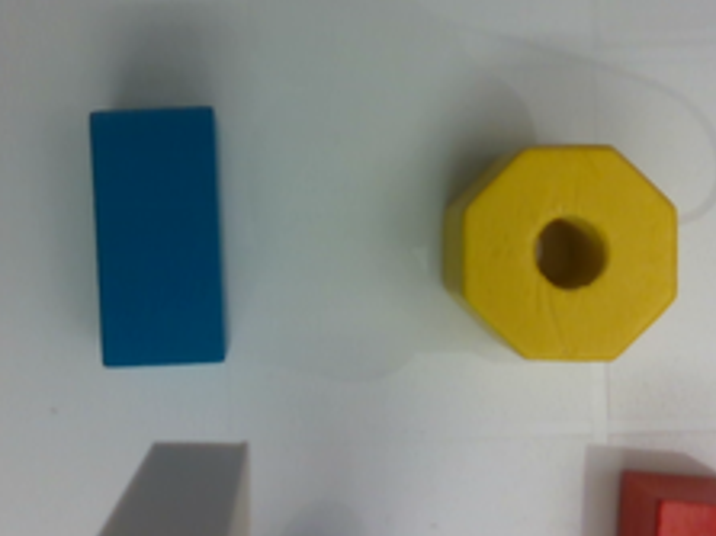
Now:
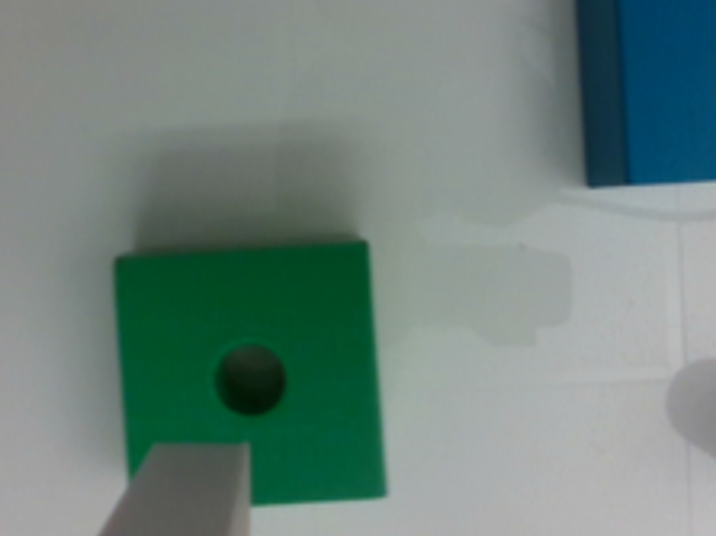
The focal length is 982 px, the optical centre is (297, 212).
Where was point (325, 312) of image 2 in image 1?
out of view
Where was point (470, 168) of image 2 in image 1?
[2, 332]
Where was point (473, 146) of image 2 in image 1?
[5, 310]
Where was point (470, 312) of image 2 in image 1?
[0, 478]
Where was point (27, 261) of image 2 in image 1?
out of view
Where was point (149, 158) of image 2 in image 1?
out of view
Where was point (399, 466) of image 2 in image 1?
out of view
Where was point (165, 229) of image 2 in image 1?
out of view
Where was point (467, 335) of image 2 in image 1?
out of view
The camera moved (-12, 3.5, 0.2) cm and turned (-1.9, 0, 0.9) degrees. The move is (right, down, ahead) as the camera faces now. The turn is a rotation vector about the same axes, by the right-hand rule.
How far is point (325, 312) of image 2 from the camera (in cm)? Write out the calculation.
In image 1: out of view, so can't triangulate
Estimated depth: about 22.6 cm
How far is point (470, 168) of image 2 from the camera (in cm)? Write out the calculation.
In image 1: (2, 332)
Lens distortion: small
Without the rotation = (2, 332) rotated by (1.9, 0, -0.9) degrees = (5, 304)
Shift in x = 5 - 470 = -465 px
Pixels from centre = 5 - 297 = -292 px
Depth = (focal length * move right - pixels from centre * move ahead) / shift = (982 * (-12) - (-292) * 0.2) / (-465) = (-11784 - (-58.4)) / (-465) = -11725.6 / (-465) = 25.2 cm
